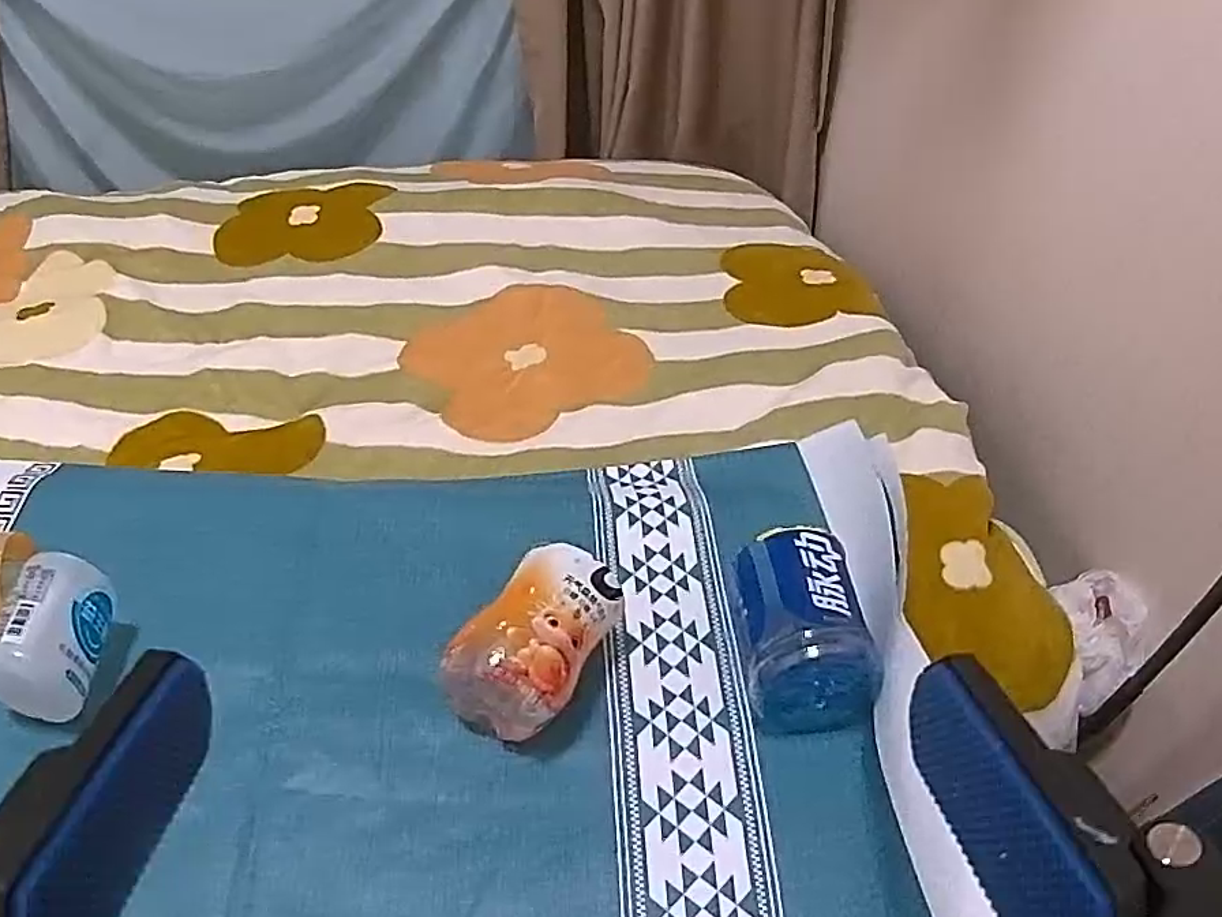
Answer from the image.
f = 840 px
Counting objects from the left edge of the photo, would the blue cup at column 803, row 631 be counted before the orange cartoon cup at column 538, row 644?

No.

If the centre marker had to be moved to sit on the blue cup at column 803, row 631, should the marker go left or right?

Right.

